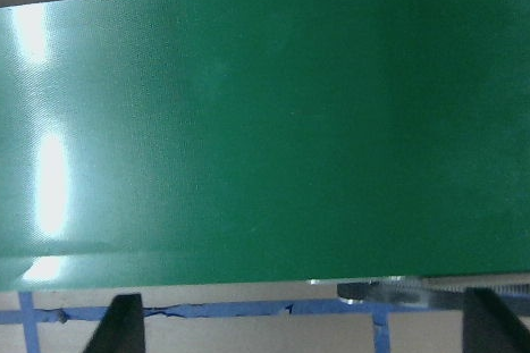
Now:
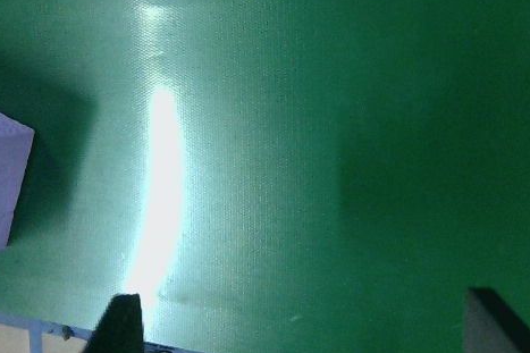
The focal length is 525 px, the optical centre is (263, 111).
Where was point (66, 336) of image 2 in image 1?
[63, 320]
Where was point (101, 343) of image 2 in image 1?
on the gripper
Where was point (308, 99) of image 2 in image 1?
[281, 76]
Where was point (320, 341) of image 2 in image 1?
[309, 252]
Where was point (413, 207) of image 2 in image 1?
[364, 143]
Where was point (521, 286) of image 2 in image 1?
[440, 185]
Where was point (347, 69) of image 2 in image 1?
[309, 52]
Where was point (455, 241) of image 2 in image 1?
[394, 162]
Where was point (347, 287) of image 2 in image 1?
[324, 209]
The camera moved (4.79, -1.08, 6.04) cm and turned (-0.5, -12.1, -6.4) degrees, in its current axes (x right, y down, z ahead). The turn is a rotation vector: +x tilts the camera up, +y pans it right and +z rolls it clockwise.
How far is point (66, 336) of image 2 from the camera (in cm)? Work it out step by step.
Same point in image 1: (63, 320)
Lens distortion: small
Corrected for the turn = (63, 320) rotated by (0.5, 12.1, 6.4) degrees = (162, 287)
Parallax in x = 162 - 66 = 96 px
Pixels from centre = 162 - 263 = -101 px
Depth = (focal length * move right - pixels from centre * move ahead) / parallax = (525 * 4.79 - (-101) * 6.04) / 96 = (2514.75 - (-610.04)) / 96 = 3124.79 / 96 = 32.5 cm
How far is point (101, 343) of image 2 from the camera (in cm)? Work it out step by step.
Same point in image 1: it moves with the camera, so can't triangulate
Estimated depth ≈ 11.9 cm
